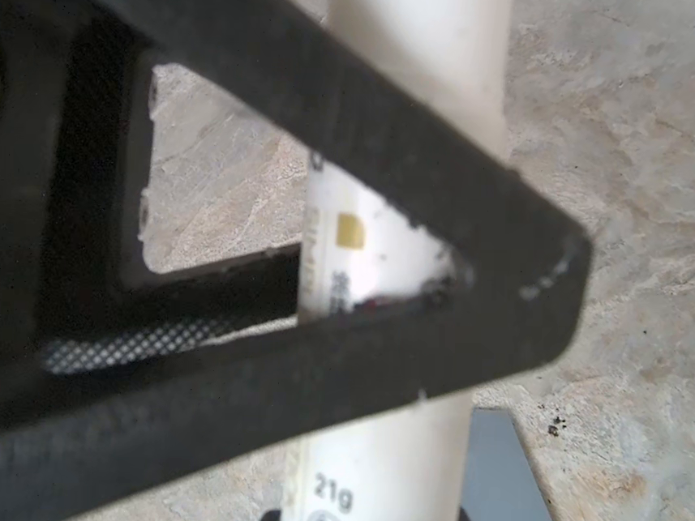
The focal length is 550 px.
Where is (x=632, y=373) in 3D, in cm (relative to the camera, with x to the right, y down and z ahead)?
(16.8, 6.2, 32.4)

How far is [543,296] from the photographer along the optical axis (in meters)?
0.061

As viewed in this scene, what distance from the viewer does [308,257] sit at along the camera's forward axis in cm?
7.2

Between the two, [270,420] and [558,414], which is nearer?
[270,420]

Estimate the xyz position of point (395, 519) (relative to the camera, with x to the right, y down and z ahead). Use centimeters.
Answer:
(0.6, 3.0, 7.0)

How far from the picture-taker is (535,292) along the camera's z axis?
0.199 feet

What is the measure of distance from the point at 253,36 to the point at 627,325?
0.343 m

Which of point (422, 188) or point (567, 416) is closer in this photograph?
point (422, 188)

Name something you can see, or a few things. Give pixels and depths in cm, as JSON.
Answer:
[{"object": "white glue stick", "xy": [420, 42], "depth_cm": 6.2}]

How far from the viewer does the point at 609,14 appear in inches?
16.81

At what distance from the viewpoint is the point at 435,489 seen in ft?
0.236

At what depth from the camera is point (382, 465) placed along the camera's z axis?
0.069 m

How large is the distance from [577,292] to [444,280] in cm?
1.5

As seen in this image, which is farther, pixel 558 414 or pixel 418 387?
pixel 558 414

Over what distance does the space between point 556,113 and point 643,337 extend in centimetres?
16.6

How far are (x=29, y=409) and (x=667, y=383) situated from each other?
1.134 ft

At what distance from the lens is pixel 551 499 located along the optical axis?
0.312 meters

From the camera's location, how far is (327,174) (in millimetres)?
68
